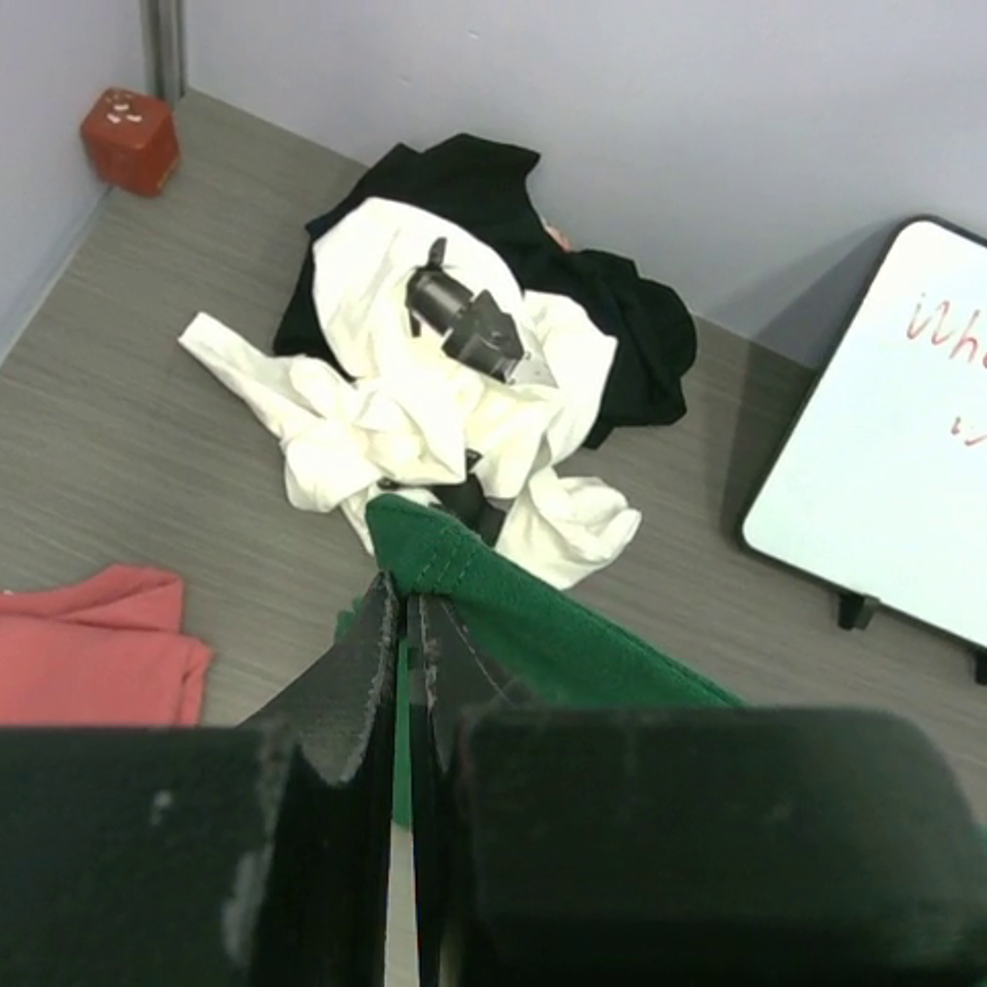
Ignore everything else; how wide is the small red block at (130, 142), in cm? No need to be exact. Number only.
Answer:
8
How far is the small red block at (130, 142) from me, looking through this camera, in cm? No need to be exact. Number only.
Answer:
64
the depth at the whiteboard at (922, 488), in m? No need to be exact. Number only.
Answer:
0.67
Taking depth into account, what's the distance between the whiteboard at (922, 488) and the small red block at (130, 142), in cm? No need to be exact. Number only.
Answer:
71
